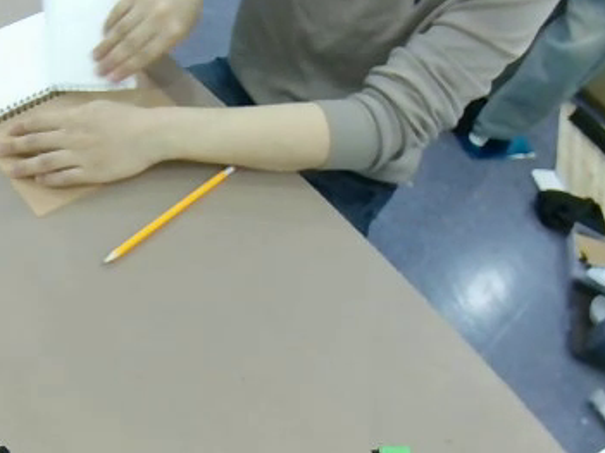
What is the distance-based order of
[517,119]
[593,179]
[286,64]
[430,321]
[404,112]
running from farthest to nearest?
[593,179], [517,119], [286,64], [404,112], [430,321]

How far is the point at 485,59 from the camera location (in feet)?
2.135

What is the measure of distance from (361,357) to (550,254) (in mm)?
1654

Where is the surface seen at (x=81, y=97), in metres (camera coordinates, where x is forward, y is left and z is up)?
(0.660, 0.241, 0.148)

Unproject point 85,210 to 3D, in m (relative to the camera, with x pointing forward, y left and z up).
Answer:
(0.576, 0.206, 0.017)

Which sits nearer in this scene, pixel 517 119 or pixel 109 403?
pixel 109 403

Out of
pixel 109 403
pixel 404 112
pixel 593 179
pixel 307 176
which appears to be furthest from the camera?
pixel 593 179

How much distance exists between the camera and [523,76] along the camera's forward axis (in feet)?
6.168

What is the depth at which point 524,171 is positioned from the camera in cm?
223.5

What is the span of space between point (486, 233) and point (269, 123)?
150.2cm

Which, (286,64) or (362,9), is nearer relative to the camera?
(362,9)

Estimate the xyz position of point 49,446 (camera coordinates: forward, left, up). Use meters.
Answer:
(0.440, 0.196, -0.172)

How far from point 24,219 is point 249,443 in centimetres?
29.4

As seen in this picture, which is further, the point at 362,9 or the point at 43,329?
the point at 362,9

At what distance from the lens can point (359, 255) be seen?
0.634m

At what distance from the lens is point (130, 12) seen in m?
0.613

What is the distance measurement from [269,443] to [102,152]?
0.313m

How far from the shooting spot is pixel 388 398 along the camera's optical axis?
551mm

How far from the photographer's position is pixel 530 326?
181.7 cm

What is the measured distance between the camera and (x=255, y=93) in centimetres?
91.1

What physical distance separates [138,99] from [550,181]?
1.870m

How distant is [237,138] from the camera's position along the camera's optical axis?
622 millimetres

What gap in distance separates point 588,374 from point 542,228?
53.8 cm
